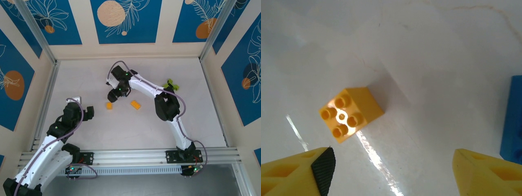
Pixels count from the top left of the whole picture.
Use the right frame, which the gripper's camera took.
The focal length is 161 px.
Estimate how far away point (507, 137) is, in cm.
11.6
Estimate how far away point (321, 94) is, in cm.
16.8
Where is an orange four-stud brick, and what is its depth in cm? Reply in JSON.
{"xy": [351, 114], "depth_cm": 11.5}
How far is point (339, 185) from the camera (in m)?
0.173
